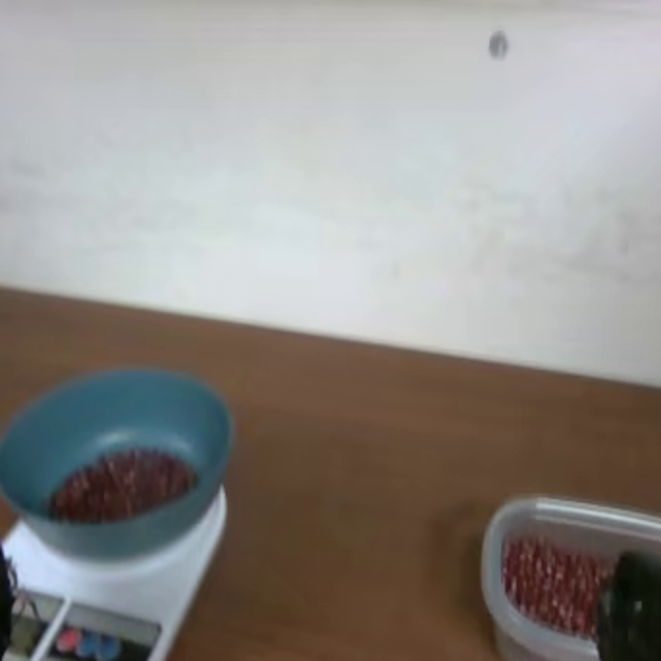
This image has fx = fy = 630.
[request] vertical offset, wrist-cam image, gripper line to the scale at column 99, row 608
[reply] 27.0 centimetres down.
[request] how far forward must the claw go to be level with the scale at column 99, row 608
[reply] About 24.1 centimetres.
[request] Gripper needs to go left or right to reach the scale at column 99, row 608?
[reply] Left.
